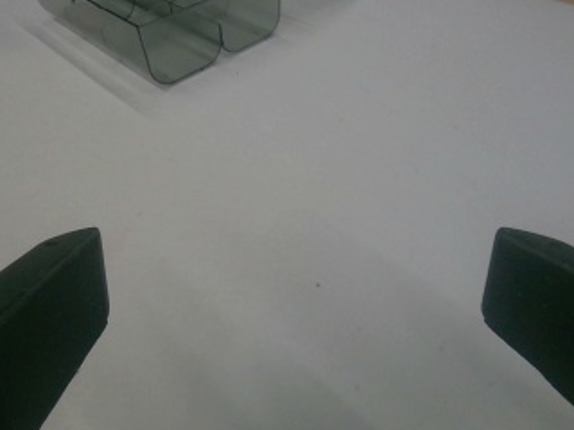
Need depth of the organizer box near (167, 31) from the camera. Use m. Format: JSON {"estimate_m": 0.240}
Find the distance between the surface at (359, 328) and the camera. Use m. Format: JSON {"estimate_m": 0.155}
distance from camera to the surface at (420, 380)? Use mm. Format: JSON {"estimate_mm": 143}
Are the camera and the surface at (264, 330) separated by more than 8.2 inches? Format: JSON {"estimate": false}
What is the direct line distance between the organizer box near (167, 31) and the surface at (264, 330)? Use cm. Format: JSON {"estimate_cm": 19.5}
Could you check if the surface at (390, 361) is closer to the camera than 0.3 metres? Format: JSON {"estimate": true}
